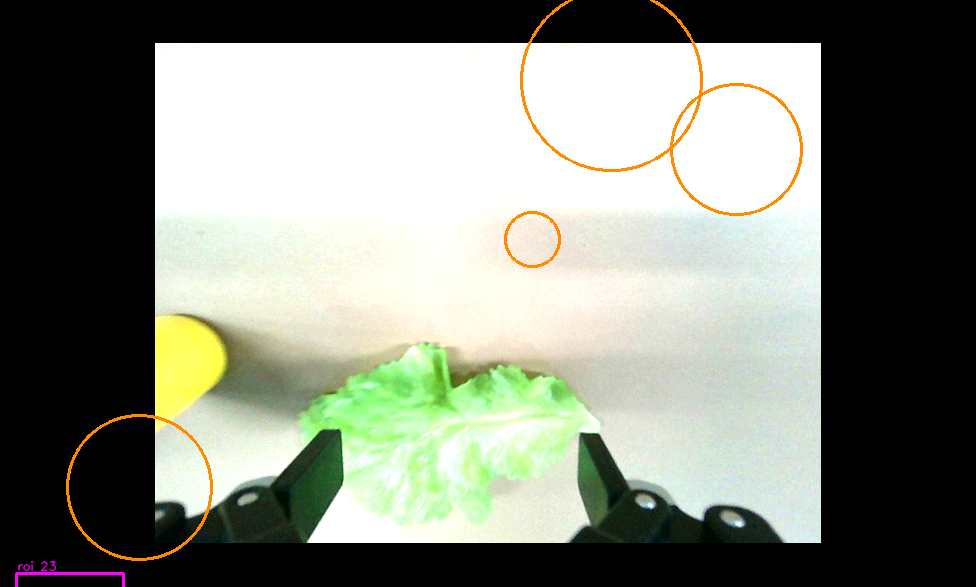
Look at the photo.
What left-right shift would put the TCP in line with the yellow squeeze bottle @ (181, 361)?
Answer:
Left 0.139 m.
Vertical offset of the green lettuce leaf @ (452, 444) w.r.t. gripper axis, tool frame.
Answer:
Down 0.034 m.
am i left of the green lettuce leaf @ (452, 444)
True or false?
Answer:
False.
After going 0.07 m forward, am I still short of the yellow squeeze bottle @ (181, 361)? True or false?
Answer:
False.
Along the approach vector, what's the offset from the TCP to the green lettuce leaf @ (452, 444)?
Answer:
Approx. 0.064 m.
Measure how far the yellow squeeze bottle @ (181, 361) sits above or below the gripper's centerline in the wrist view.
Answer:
Up 0.024 m.
